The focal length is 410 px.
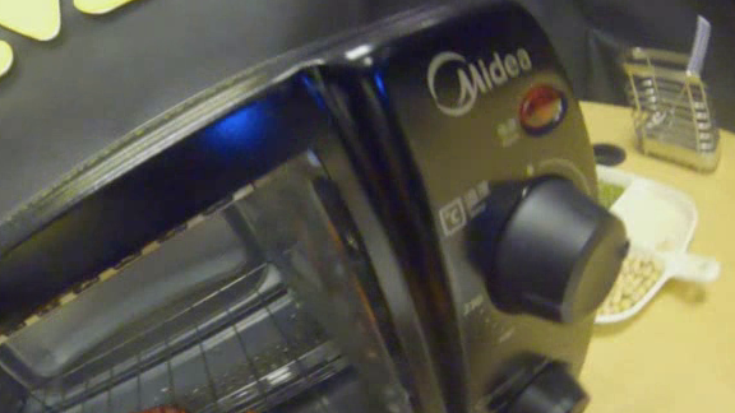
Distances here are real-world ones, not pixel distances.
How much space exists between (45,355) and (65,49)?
0.358 meters

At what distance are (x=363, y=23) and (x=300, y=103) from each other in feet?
1.606

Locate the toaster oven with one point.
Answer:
[410, 213]

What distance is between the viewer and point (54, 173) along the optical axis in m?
0.327

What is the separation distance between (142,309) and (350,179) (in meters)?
0.256

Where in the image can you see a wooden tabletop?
[678, 391]

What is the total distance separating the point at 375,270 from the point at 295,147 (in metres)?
0.033

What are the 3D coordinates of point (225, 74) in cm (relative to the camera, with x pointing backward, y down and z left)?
(-40.7, -16.8, 14.1)

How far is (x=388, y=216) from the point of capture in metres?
0.073

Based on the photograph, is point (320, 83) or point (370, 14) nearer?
point (320, 83)

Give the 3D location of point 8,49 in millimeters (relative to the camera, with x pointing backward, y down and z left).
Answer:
(-283, -221, 351)

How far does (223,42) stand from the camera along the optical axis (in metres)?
0.402

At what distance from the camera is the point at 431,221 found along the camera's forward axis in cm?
7.2

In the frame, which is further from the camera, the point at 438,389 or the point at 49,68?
the point at 49,68

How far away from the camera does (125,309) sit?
249 millimetres

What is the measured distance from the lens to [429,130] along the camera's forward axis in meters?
0.066

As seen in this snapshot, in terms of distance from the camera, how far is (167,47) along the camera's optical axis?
1.227 feet

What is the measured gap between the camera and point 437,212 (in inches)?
2.80
